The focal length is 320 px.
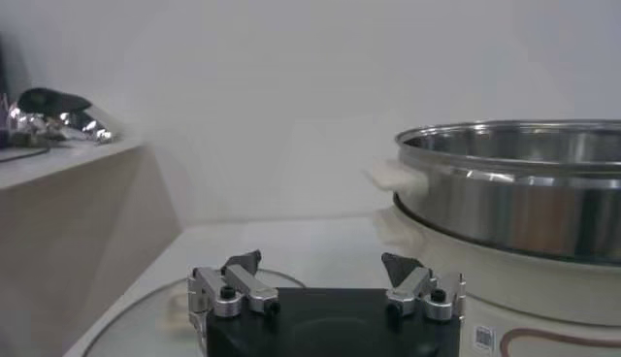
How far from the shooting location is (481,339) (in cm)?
27.2

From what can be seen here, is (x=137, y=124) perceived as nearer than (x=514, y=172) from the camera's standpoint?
No

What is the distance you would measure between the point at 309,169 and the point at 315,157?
2.9 centimetres

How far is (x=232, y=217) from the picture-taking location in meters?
0.71

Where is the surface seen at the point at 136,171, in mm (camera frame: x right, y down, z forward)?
(-381, -19, 689)

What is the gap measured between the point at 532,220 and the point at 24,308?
108.5cm

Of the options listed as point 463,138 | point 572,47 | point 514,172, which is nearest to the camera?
point 514,172

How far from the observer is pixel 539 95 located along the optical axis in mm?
630

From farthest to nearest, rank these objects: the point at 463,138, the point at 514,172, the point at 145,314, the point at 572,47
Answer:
the point at 572,47
the point at 145,314
the point at 463,138
the point at 514,172

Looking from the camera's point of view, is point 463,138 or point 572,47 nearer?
point 463,138

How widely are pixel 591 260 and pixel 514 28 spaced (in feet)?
1.79

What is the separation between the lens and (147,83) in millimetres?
640

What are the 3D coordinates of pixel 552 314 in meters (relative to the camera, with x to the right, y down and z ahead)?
(0.179, 0.100, 0.234)

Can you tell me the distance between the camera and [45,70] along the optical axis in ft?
2.10

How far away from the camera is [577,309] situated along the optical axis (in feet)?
0.74

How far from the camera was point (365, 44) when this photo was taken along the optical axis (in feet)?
1.99

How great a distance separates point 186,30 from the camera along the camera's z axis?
61.2cm

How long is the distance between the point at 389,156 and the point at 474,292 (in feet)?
1.36

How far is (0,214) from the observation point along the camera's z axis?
72.8cm

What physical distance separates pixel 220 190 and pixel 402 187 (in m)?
0.49

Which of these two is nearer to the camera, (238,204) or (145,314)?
(145,314)

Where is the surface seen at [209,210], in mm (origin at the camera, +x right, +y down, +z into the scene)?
(-228, 69, 707)

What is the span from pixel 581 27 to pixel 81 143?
96.1cm
